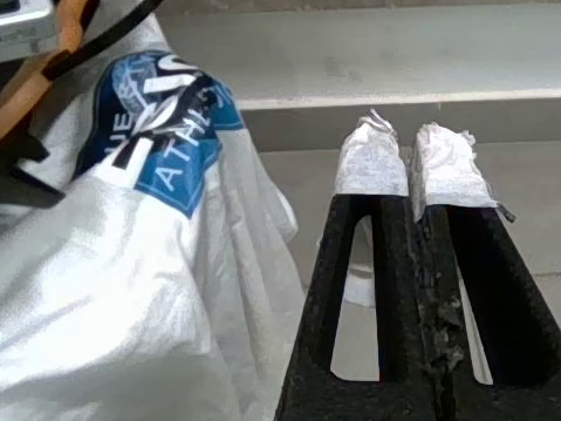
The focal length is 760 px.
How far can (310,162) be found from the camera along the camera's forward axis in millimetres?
1007

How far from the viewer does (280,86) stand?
0.974 metres

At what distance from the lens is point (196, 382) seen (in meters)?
0.507

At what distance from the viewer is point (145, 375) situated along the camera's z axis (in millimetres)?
480

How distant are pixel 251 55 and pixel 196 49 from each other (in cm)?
6.7

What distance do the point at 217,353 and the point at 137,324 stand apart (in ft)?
0.225

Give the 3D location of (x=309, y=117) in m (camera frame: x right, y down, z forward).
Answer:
(0.040, -0.122, 0.990)

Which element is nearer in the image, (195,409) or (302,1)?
(195,409)

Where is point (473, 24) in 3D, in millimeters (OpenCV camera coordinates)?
(235, -226, 894)

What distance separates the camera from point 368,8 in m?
0.852

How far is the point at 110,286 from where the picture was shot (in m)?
0.470

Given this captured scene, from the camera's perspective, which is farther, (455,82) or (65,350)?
(455,82)

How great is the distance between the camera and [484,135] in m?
0.986

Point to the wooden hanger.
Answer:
[27, 81]

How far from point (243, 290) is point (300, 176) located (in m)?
0.453

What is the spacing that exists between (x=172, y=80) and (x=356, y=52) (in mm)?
459

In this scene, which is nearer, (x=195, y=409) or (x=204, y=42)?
(x=195, y=409)

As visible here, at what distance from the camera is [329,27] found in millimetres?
907
